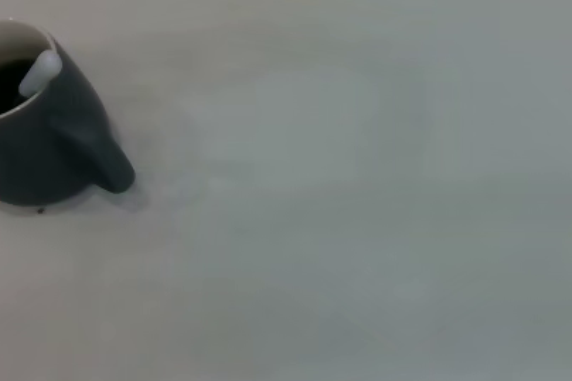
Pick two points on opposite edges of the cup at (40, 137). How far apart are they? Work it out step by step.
Physical size ≈ 11.1 cm
Endpoints: (19, 23), (52, 202)
Apparent size = √((52 − 19)² + (202 − 23)²) = 182 px
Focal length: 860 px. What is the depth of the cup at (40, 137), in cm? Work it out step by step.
Distance from the camera = focal length × physical size / apparent size = 860 × 11.1 / 182 = 52.5 cm
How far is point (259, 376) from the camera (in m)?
0.494
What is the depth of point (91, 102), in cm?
52.8
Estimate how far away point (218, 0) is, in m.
0.635
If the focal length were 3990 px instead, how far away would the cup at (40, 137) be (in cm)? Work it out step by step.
Distance from the camera = focal length × physical size / apparent size = 3990 × 11.1 / 182 = 243.3 cm
